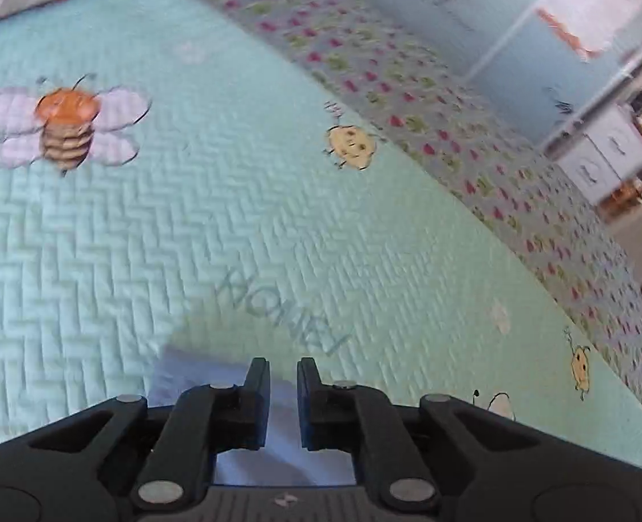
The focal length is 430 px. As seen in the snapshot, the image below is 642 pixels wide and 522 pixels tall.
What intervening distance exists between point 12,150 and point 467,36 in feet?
6.500

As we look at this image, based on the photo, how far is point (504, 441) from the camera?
0.252 ft

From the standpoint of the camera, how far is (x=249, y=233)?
399 millimetres

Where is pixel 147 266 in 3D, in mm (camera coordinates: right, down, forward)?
(-139, 4, 324)

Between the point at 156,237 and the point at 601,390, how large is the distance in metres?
0.813

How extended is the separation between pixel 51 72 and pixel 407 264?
46.4 cm

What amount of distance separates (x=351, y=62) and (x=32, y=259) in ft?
2.200

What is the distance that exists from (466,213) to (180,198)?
1.517ft

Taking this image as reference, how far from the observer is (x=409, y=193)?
591 millimetres

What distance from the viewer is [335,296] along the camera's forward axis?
41.9cm

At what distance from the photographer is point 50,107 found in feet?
1.103

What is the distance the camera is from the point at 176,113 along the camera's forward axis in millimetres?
425

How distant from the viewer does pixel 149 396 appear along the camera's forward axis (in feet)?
0.900

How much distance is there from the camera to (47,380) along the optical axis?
237 mm

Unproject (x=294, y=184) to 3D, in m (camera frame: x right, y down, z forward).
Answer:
(-0.028, -0.086, 0.470)

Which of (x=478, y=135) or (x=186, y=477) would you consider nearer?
(x=186, y=477)

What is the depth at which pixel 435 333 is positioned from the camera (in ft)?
1.553

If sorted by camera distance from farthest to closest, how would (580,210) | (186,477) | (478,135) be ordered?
(580,210)
(478,135)
(186,477)

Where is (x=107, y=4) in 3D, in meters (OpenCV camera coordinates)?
(-0.287, -0.359, 0.457)

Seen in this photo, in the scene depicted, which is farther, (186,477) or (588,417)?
(588,417)

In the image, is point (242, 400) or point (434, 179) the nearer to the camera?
point (242, 400)

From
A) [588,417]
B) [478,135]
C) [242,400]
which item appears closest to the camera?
[242,400]

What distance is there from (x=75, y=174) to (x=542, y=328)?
0.680 meters
